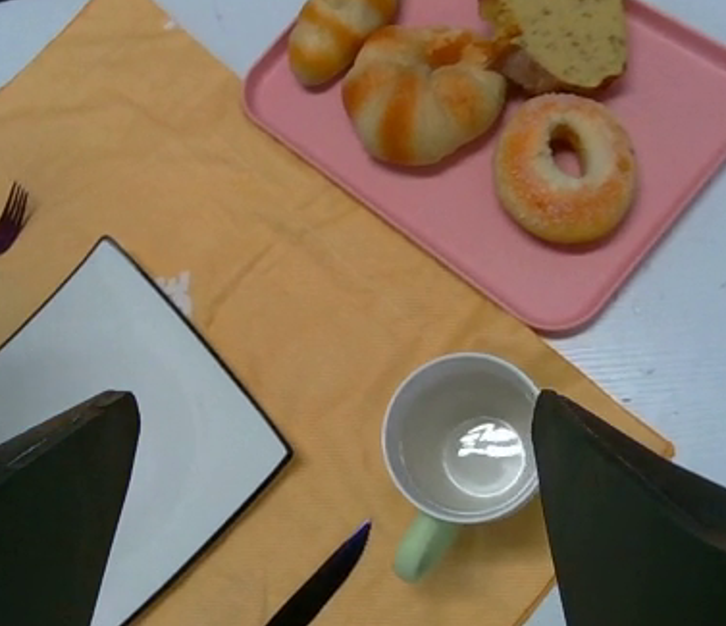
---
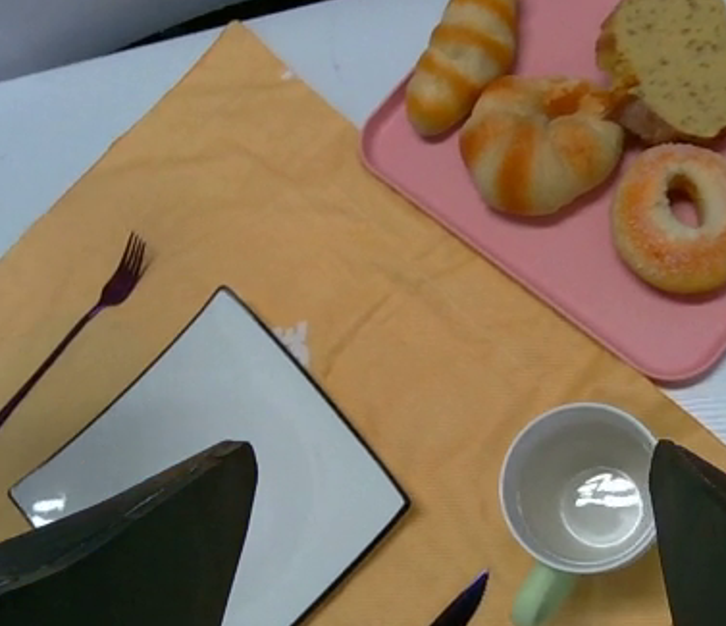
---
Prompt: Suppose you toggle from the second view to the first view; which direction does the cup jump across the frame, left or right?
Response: Left.

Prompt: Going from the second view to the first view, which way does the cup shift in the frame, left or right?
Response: Left.

